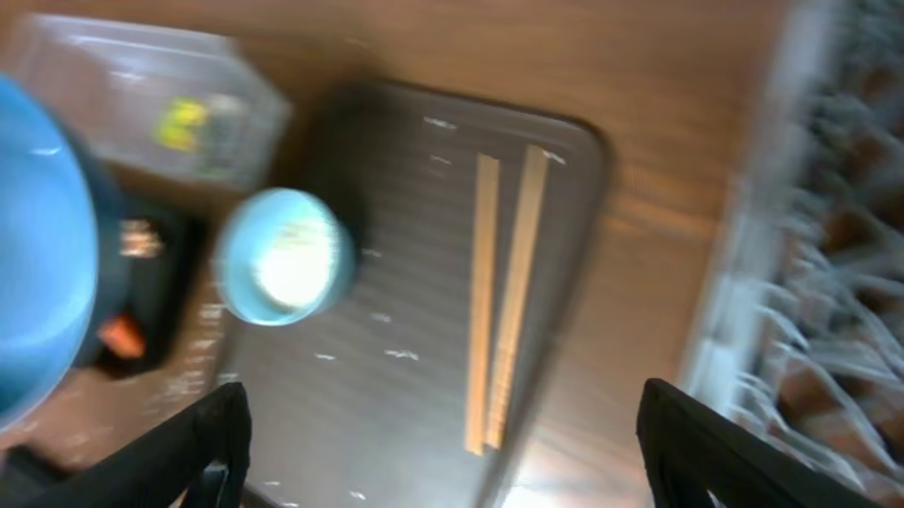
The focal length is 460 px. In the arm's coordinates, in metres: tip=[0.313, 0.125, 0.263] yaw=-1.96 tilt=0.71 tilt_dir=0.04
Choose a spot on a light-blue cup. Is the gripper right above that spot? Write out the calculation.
Light-blue cup: pixel (280, 206)
Where the gripper would land: (569, 368)
Error right in the picture ≈ -0.255 m
Error up in the picture ≈ 0.143 m
Picture right, in the arm's axes = (cos(yaw), sin(yaw)) = (cos(-1.96), sin(-1.96)) = (-0.379, -0.925)
Picture up, in the arm's axes = (-sin(yaw), cos(yaw)) = (0.925, -0.379)
Move = error right × picture right + error up × picture up = -0.255 × (-0.379, -0.925) + 0.143 × (0.925, -0.379) = (0.229, 0.182) m
Target = tip + move = (0.313, 0.125) + (0.229, 0.182) = (0.542, 0.307) m
Distance to move = √(0.229² + 0.182²) = 0.293 m
Lined up (within 0.02 m)? 0.293 ≥ 0.02, so no
